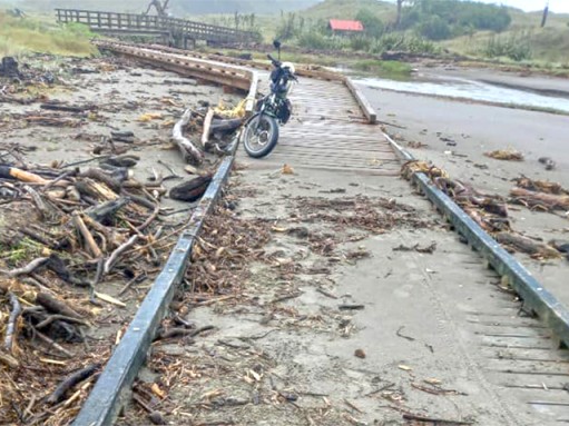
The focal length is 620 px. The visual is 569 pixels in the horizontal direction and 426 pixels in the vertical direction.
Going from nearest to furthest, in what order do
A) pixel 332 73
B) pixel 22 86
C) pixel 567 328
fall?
pixel 567 328 < pixel 22 86 < pixel 332 73

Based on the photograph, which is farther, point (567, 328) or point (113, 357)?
point (567, 328)

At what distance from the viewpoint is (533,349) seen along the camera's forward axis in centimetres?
395

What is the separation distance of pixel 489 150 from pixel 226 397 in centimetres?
1268

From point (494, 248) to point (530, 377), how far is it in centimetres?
182

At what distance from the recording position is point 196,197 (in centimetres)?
735

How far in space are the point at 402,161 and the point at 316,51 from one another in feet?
150

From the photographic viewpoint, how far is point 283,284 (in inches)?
185

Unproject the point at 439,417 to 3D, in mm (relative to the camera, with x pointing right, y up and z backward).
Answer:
(788, -1043, -3152)

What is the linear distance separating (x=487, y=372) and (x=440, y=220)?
3076 mm

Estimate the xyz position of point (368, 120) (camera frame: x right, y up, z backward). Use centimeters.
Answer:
(171, 189, -1263)

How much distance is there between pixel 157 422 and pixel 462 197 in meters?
6.04

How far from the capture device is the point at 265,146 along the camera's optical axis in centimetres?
860

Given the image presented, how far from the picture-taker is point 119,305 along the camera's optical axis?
4511 mm

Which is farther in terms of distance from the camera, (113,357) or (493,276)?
(493,276)

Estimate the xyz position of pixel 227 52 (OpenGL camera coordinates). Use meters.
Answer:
(-4.02, 11.34, -43.46)

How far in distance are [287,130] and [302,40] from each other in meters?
49.0

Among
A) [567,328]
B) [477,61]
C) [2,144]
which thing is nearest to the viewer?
[567,328]

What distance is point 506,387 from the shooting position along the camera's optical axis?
3.47m

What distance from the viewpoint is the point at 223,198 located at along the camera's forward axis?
22.2 feet

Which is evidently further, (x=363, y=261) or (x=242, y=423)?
(x=363, y=261)

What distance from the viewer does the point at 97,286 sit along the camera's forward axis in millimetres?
4764

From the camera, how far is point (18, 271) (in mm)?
4100
